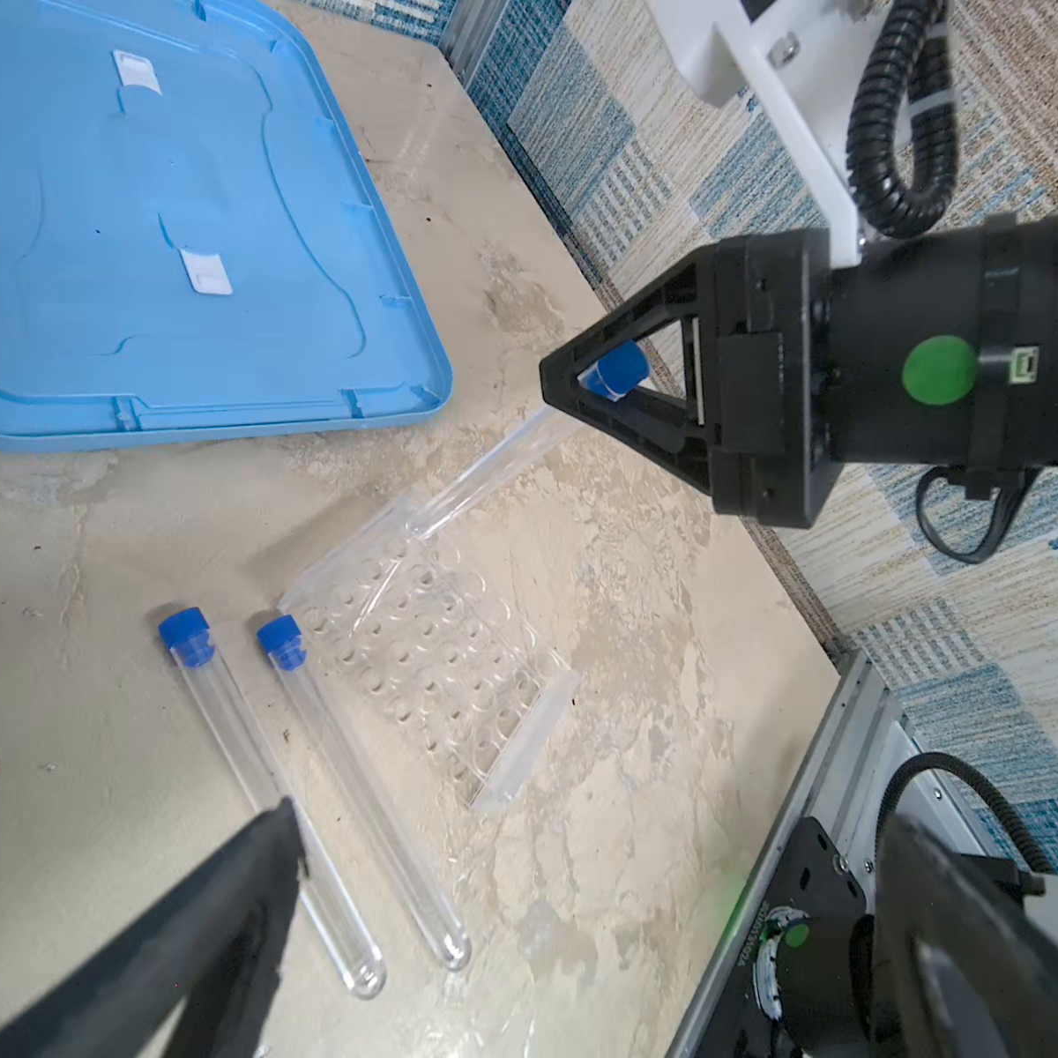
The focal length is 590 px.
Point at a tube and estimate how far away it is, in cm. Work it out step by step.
Pixel: (207, 677)
Edges: (176, 614), (376, 995)
Size in the image = √((376 - 176)² + (995 - 614)²) = 430 px
True size ≈ 16.3 cm
Depth = focal length · true size / size in the image = 590 · 16.3 / 430 = 22.4 cm
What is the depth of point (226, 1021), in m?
0.075
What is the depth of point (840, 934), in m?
0.307
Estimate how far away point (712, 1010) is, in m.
0.316
